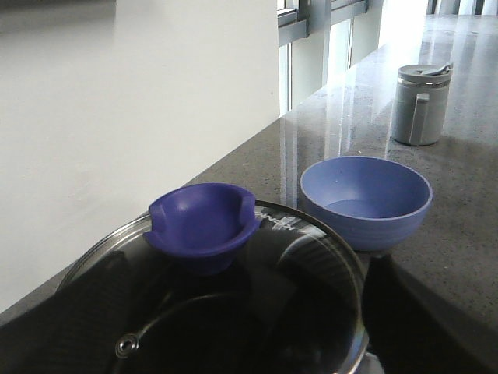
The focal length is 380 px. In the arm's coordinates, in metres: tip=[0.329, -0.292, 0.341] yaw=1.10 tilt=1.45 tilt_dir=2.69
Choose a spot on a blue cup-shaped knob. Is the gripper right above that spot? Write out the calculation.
Blue cup-shaped knob: at (204, 226)
Where the gripper would land: below the image
Error right in the image ≈ -0.026 m
Error up in the image ≈ 0.078 m
Image right, in the arm's axes = (cos(yaw), sin(yaw)) = (cos(1.10), sin(1.10)) = (0.454, 0.891)
Image up, in the arm's axes = (-sin(yaw), cos(yaw)) = (-0.891, 0.454)
Move = error right × image right + error up × image up = -0.026 × (0.454, 0.891) + 0.078 × (-0.891, 0.454) = (-0.081, 0.012) m
New position = tip + move = (0.329, -0.292) + (-0.081, 0.012) = (0.248, -0.280) m
Distance to move = √((-0.081)² + 0.012²) = 0.082 m
Lined up (within 0.02 m)? 0.082 ≥ 0.02, so no
